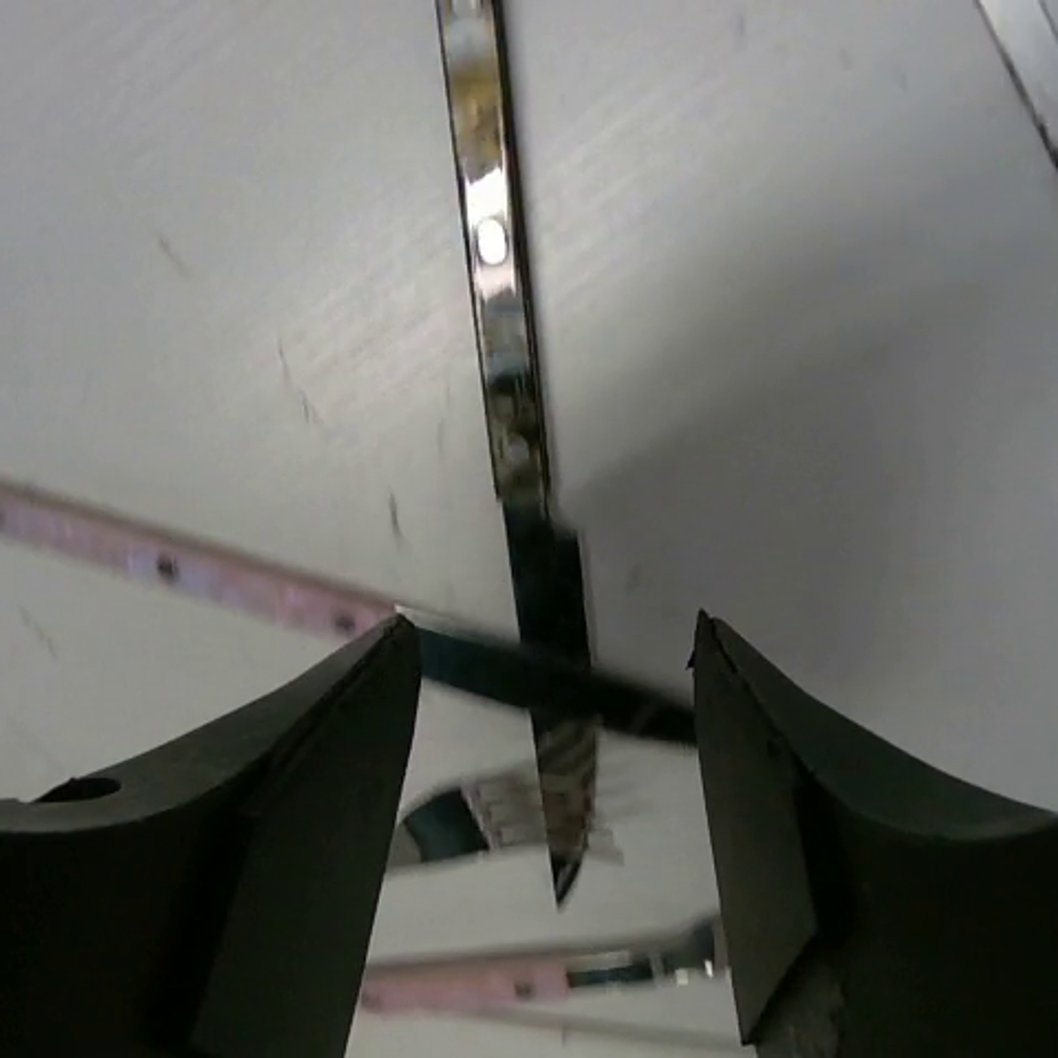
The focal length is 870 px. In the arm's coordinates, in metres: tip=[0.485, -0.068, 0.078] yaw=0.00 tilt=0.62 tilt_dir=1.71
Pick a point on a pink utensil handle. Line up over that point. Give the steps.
Pink utensil handle: at (29, 516)
Going straight down, the gripper lands at: (590, 540)
Offset right in the picture ≈ -0.143 m
Offset up in the picture ≈ 0.002 m
Picture right, in the arm's axes = (cos(yaw), sin(yaw)) = (cos(0.00), sin(0.00)) = (1.000, 0.000)
Picture up, in the arm's axes = (-sin(yaw), cos(yaw)) = (0.000, 1.000)
Move = offset right × picture right + offset up × picture up = -0.143 × (1.000, 0.000) + 0.002 × (0.000, 1.000) = (-0.143, 0.002) m
Goal = tip + move = (0.485, -0.068) + (-0.143, 0.002) = (0.342, -0.066) m
Length of the move = √((-0.143)² + 0.002²) = 0.143 m
Already lined up (within 0.02 m)? 0.143 ≥ 0.02, so no
